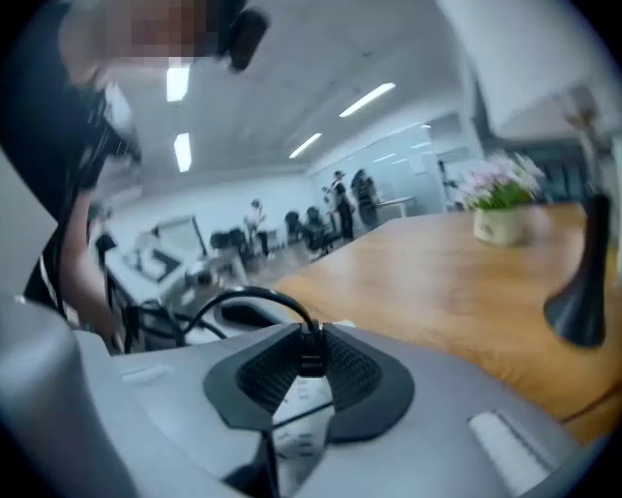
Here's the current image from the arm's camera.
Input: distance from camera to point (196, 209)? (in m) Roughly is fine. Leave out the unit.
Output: 3.7
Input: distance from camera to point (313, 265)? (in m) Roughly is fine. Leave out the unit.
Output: 0.5
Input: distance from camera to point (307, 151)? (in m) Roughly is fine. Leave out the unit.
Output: 5.0
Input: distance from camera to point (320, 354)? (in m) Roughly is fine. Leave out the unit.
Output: 0.1
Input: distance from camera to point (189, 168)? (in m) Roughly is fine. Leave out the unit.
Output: 3.7
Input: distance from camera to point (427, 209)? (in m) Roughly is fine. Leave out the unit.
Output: 3.1
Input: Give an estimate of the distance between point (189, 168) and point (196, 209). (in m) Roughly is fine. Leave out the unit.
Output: 1.4
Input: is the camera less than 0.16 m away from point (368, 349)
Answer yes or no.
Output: yes
